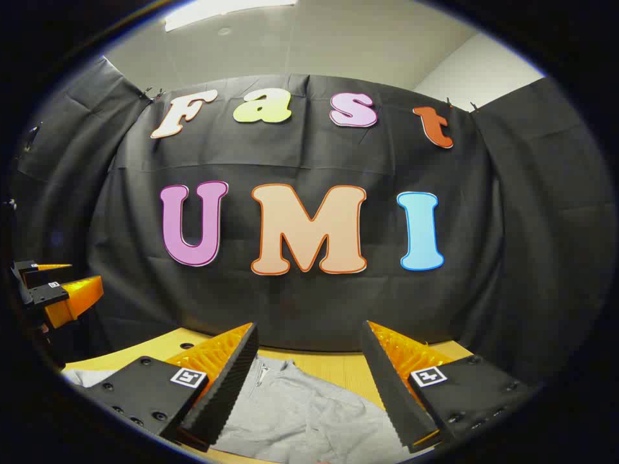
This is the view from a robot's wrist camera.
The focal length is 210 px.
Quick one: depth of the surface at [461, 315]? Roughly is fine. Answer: ~23in
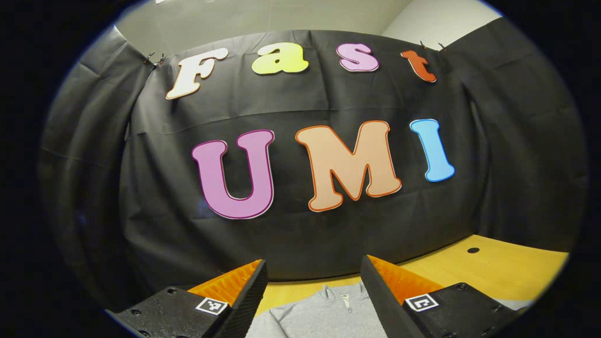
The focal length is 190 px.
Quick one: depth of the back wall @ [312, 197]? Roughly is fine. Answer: ~23in
